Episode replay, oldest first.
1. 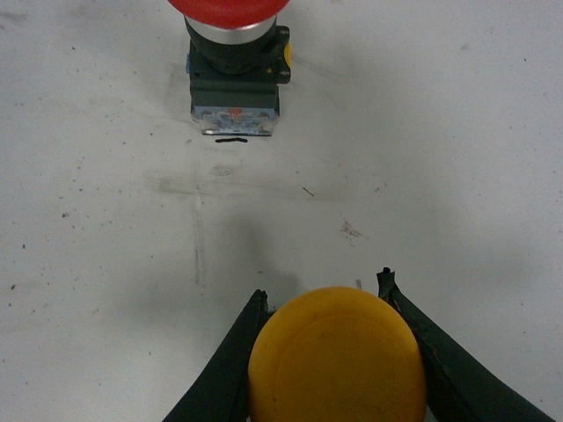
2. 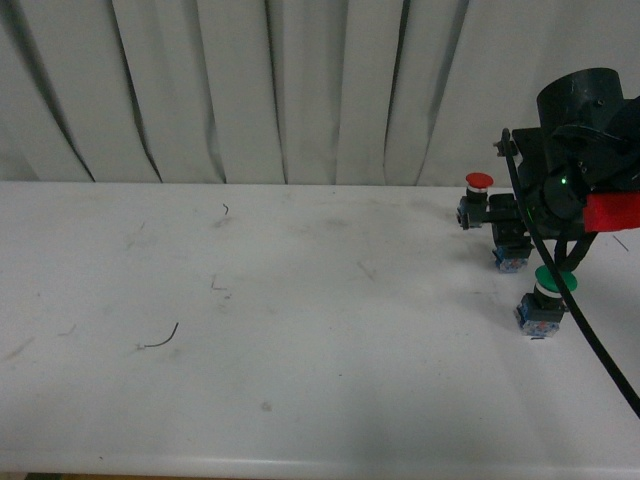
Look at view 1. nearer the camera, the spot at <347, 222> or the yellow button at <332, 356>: the yellow button at <332, 356>
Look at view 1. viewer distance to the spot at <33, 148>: 6.1 inches
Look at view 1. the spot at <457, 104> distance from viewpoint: 7.1 inches
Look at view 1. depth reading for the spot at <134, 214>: 6.0 inches
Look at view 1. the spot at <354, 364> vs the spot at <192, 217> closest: the spot at <354, 364>
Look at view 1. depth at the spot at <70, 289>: 5.6 inches
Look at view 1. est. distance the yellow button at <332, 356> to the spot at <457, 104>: 6.4 inches
